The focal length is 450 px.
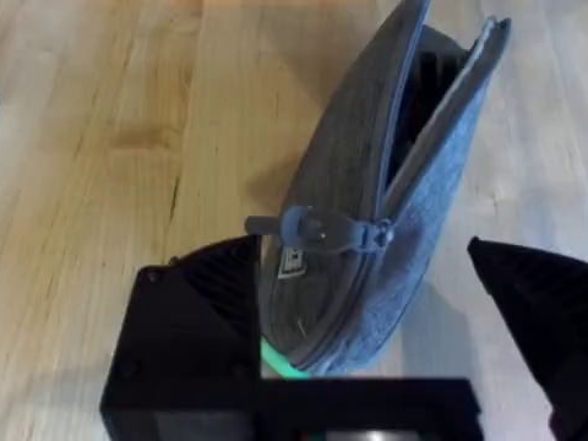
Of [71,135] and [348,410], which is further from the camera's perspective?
[71,135]

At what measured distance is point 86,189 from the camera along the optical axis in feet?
0.881

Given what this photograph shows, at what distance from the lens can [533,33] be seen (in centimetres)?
38.2

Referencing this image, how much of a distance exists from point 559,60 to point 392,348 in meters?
0.279

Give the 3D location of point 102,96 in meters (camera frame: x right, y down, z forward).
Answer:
(-0.131, -0.085, 0.297)

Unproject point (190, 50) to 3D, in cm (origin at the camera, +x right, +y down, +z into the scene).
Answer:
(-7.6, -12.4, 32.3)

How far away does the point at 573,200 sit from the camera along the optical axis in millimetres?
320

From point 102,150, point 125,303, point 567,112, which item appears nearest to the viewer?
point 125,303

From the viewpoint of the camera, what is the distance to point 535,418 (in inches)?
10.06

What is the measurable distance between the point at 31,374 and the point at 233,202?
14.5 cm

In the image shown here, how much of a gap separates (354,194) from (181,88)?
0.168 m

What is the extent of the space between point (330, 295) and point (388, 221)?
42mm

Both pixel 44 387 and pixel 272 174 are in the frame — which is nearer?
pixel 44 387

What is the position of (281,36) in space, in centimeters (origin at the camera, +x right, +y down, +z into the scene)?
(-1.0, -14.0, 34.1)

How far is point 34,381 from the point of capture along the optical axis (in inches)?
8.74

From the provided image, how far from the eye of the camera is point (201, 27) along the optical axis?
334mm

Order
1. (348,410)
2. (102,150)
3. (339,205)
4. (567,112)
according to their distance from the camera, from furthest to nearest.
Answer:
(567,112)
(102,150)
(339,205)
(348,410)

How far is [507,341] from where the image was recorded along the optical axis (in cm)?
27.1

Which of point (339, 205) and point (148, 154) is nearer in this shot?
point (339, 205)

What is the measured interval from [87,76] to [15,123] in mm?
57

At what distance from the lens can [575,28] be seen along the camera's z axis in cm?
39.2

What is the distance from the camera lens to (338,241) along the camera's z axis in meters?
0.192

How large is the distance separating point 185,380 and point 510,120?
0.323m
